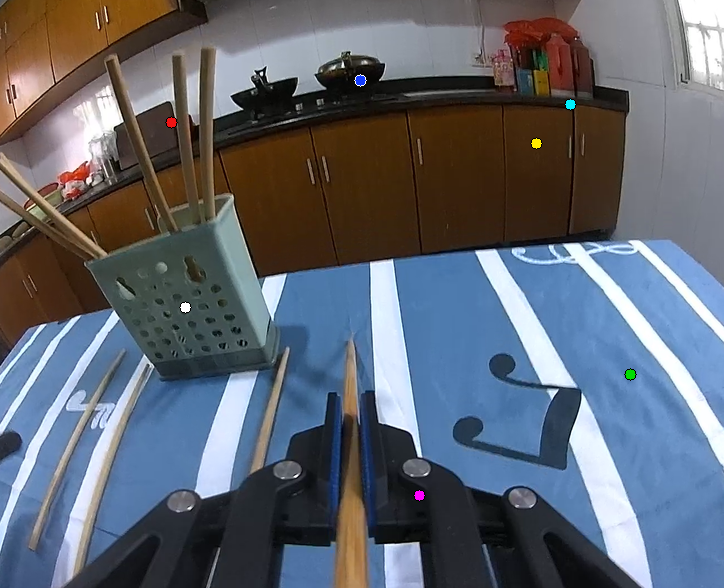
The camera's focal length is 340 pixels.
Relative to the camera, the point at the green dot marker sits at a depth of 22 centimeters.
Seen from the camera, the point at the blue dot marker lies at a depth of 130 centimeters.
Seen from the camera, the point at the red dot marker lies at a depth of 152 centimeters.
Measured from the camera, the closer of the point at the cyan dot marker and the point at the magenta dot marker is the point at the magenta dot marker.
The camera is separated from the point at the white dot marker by 25 centimeters.
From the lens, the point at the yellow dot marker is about 127 centimeters away.
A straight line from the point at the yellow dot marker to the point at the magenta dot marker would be 159 centimeters long.
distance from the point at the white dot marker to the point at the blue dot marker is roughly 143 centimeters
